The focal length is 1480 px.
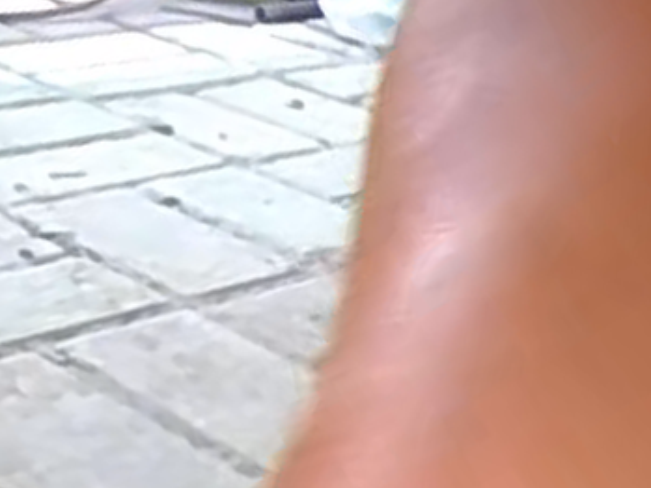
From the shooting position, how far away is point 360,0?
1643 millimetres

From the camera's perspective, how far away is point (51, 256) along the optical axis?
0.918 metres

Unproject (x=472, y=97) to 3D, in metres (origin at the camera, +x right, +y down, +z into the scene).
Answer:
(0.019, -0.019, 0.192)

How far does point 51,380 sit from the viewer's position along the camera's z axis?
29.42 inches

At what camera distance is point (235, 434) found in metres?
0.708

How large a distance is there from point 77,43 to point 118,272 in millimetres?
637

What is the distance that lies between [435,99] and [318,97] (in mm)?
1148

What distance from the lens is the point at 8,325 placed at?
81.2cm

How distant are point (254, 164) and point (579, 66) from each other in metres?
0.959

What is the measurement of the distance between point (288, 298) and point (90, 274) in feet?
0.382

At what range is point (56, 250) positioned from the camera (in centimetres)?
92.6

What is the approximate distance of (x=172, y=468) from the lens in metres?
0.671

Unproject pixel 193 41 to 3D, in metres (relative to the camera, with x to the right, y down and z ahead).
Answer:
(-0.131, -0.202, 1.533)

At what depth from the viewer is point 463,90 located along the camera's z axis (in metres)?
0.194

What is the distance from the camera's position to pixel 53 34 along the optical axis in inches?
60.03

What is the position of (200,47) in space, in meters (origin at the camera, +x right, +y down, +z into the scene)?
(-0.121, -0.194, 1.510)
